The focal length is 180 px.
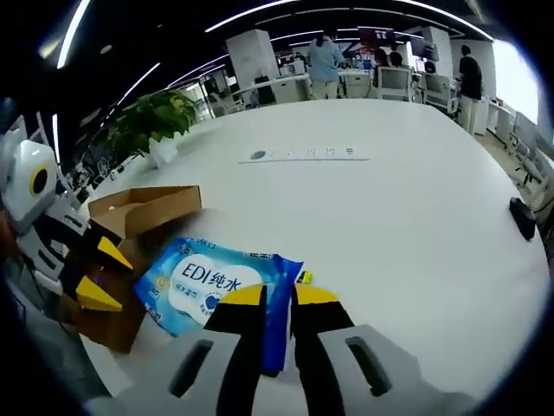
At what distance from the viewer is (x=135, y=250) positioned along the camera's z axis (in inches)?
6.98

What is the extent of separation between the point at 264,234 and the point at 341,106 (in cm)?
64.8

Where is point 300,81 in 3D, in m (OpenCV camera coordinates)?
(0.392, -2.140, 2.614)

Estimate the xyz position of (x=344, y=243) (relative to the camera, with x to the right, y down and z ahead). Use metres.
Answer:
(0.079, 0.045, 0.203)

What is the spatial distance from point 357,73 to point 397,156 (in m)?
2.641

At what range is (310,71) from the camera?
6.670ft

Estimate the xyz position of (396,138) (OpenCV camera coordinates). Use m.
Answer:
(0.293, -0.164, 0.359)

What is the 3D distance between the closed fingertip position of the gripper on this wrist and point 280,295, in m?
0.021

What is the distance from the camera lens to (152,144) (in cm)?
53.0

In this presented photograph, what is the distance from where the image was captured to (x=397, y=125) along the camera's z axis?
0.414 m

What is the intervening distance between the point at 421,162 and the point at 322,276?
0.994 feet

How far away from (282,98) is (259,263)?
315.3 centimetres

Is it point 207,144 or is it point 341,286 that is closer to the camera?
point 341,286

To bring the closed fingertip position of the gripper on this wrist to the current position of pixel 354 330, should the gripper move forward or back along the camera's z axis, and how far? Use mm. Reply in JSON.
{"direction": "back", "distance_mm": 74}

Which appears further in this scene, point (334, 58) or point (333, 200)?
point (334, 58)

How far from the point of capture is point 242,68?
4.313 meters

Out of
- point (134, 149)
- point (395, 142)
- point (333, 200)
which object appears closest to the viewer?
point (333, 200)

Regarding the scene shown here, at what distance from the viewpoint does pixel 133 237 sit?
0.579ft

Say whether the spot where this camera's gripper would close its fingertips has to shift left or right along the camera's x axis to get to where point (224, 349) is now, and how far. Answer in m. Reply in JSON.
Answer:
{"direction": "left", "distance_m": 0.030}

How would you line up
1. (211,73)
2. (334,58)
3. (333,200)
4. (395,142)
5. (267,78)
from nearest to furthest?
(333,200), (395,142), (334,58), (267,78), (211,73)

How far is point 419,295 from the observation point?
0.128 m

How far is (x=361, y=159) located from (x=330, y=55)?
2.390 meters

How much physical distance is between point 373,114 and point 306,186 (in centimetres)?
44.0

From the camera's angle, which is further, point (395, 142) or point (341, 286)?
point (395, 142)

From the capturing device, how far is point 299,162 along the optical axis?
14.09 inches

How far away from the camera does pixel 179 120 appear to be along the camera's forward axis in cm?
52.6

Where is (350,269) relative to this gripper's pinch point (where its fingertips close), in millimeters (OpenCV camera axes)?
(66, 15, 50)
